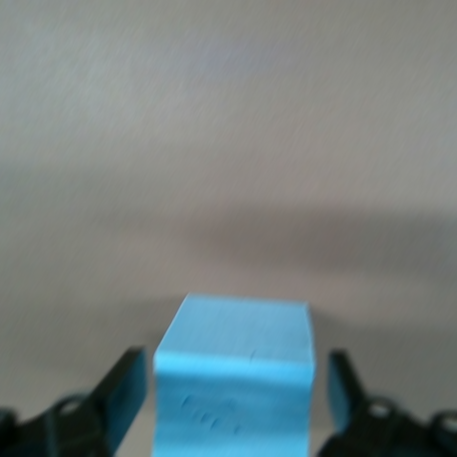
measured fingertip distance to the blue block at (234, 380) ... 1.2 inches
